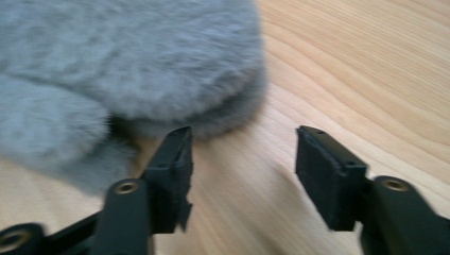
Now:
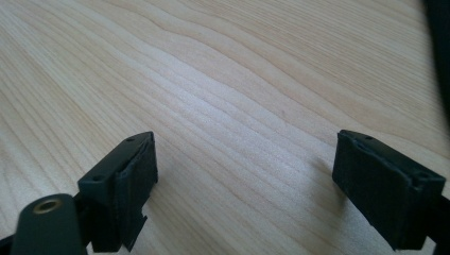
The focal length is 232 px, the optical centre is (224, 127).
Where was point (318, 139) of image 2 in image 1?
[375, 146]
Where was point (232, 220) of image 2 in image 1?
[298, 212]
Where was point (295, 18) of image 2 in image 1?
[351, 27]
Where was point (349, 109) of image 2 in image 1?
[405, 119]
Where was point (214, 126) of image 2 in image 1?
[278, 129]
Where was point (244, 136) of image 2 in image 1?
hidden
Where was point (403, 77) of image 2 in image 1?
out of view
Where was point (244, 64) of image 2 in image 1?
[303, 71]
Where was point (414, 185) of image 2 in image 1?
on the gripper
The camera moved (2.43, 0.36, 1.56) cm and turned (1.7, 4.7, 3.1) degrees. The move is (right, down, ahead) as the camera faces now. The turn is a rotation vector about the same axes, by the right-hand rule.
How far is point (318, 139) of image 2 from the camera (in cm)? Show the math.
In image 1: (375, 146)
Lens distortion: small
With the camera's turn undone = (375, 146) rotated by (-1.7, -4.7, -3.1) degrees = (350, 145)
Parallax in x = 350 - 318 = 32 px
Pixels from centre = 350 - 224 = 126 px
Depth = (focal length × move right - pixels from centre × move ahead) / parallax = (232 × 2.43 - 126 × 1.56) / 32 = (563.76 - 196.56) / 32 = 367.2 / 32 = 11.5 cm
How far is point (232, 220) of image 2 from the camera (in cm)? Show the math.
In image 1: (298, 212)
Lens distortion: small
With the camera's turn undone = (298, 212) rotated by (-1.7, -4.7, -3.1) degrees = (283, 214)
Parallax in x = 283 - 232 = 51 px
Pixels from centre = 283 - 224 = 59 px
Depth = (focal length × move right - pixels from centre × move ahead) / parallax = (232 × 2.43 - 59 × 1.56) / 51 = (563.76 - 92.04) / 51 = 471.72 / 51 = 9.2 cm
